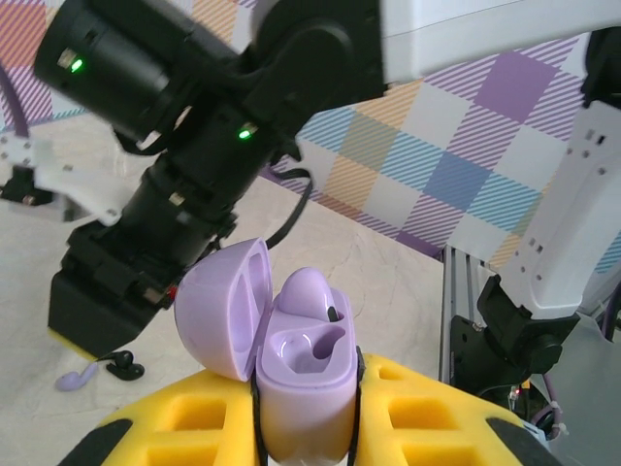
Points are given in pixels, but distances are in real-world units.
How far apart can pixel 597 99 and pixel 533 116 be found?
1.190ft

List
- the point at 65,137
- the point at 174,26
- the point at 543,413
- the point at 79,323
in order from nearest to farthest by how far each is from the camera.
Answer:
the point at 174,26, the point at 79,323, the point at 543,413, the point at 65,137

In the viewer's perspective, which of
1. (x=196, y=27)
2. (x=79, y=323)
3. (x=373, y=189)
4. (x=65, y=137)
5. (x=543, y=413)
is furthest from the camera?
(x=373, y=189)

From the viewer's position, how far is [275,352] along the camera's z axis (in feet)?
0.25

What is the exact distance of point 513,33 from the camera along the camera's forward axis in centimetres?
20.2

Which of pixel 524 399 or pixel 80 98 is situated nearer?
pixel 80 98

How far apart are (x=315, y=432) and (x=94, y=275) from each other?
18.6 cm

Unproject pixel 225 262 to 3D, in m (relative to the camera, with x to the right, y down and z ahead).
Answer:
(-0.016, 0.006, 0.079)

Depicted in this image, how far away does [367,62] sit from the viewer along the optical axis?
0.19 meters

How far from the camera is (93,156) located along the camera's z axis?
0.60m

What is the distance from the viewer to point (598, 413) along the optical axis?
1.621 feet

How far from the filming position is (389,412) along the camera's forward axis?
66 millimetres

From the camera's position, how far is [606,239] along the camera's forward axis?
316mm

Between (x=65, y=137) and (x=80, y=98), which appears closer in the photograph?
(x=80, y=98)

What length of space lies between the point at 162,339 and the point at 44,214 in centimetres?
18.4

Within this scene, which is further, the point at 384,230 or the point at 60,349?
the point at 384,230

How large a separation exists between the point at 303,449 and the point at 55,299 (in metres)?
0.21

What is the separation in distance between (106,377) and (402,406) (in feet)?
1.11

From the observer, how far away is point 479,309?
0.43m

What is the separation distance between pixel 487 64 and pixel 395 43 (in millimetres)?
500

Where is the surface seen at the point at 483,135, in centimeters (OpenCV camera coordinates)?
(30.2, -16.7, 64.0)

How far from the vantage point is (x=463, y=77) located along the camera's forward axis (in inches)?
24.09

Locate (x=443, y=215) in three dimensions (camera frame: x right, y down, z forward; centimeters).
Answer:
(26.3, -3.7, 72.1)
